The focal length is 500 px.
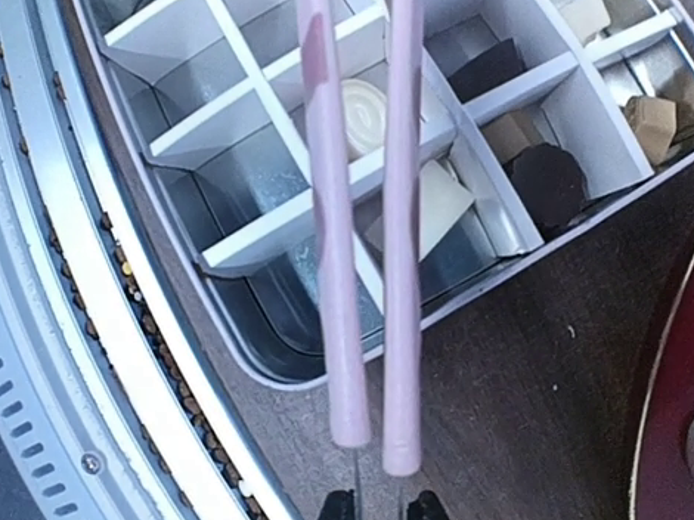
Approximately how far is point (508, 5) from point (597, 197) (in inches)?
2.98

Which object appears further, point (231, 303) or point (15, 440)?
point (15, 440)

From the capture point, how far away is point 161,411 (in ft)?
0.654

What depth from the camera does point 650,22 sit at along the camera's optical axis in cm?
13.3

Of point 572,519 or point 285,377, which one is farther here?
point 572,519

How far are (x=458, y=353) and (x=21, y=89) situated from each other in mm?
242

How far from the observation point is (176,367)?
0.661ft

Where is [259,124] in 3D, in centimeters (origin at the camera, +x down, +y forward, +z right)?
(-5.1, 18.3, -3.3)

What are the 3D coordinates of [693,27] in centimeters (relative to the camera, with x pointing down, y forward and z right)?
(-7.6, 12.5, 11.3)

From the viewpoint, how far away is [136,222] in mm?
201

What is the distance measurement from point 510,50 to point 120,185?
16.6 centimetres

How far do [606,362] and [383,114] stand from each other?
0.434 ft

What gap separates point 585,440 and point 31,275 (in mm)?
255

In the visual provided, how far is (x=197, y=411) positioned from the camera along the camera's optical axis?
201mm

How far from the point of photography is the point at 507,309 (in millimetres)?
187

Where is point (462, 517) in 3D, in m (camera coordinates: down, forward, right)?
(0.109, 0.188, 0.047)

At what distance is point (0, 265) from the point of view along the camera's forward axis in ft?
0.672

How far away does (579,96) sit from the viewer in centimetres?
14.4

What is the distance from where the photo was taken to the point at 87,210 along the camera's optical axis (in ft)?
0.667

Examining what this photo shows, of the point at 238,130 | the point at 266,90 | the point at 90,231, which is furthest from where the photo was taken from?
the point at 90,231

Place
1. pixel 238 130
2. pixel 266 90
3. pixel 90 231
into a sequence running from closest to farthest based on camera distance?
pixel 266 90, pixel 238 130, pixel 90 231

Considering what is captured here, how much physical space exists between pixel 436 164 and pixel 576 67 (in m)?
0.058
